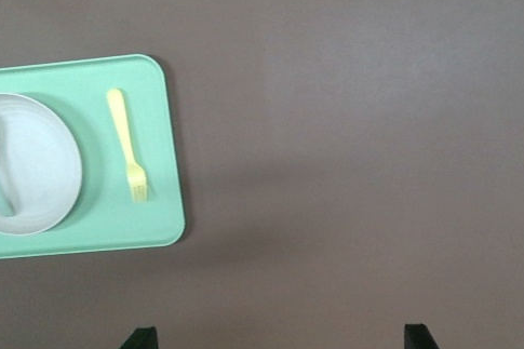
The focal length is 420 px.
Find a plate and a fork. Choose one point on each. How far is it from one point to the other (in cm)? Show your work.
Plate: at (42, 161), depth ~ 58.4 cm
Fork: at (125, 145), depth ~ 57.5 cm
Gap across the image ~ 12.4 cm
Depth gap = 58.4 - 57.5 = 0.9 cm
Distance = sqrt(gap across the image**2 + depth gap**2) = sqrt(12.4**2 + 0.9**2) = 12.4 cm
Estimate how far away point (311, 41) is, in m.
0.550
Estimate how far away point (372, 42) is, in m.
0.547
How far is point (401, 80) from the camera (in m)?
0.553
